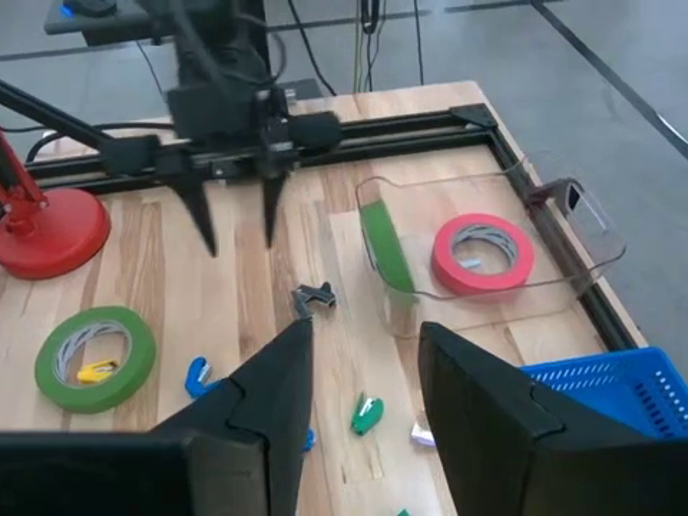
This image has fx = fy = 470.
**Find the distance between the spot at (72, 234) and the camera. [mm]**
about 597 millimetres

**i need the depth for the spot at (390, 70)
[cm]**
about 253.2 centimetres

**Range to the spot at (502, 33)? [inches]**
about 111.1 inches

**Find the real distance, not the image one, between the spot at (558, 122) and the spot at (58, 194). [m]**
about 2.199 metres

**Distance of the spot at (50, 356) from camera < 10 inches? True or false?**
false

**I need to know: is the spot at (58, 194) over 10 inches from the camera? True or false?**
true

